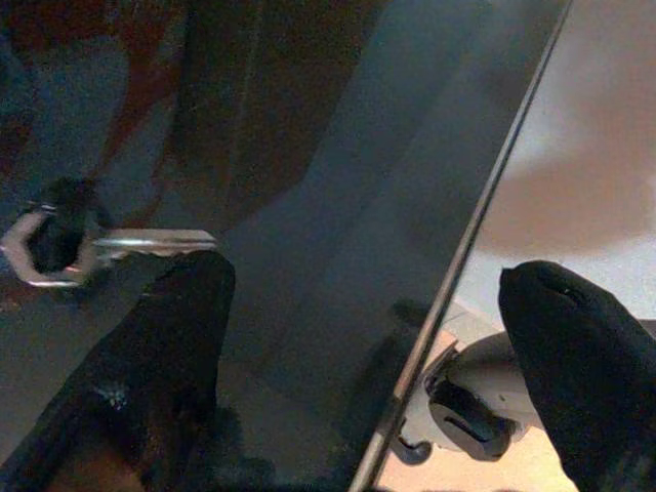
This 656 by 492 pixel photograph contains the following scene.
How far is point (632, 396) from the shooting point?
0.061m

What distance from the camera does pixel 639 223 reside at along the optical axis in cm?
48.8

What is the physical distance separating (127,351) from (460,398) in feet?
1.214

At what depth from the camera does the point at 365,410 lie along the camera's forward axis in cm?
11.1

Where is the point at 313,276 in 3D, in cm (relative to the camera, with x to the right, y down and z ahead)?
(-0.6, 0.9, 13.5)

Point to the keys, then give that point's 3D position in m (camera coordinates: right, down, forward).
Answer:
(92, 244), at (-0.061, -0.001, 0.106)

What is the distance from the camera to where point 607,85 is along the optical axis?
0.398 metres

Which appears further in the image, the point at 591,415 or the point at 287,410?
the point at 287,410

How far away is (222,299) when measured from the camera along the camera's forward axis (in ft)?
0.288

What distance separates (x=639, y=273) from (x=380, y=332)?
0.565m

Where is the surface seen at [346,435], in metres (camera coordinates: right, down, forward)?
(0.004, 0.048, 0.106)

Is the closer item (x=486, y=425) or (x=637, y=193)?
(x=486, y=425)

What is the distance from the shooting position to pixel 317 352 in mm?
118

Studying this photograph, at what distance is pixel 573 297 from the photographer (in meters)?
0.079

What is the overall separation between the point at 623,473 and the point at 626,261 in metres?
0.580

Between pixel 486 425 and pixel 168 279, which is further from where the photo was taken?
pixel 486 425

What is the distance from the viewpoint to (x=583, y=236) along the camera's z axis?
53.5 centimetres

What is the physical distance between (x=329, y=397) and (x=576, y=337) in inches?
2.45
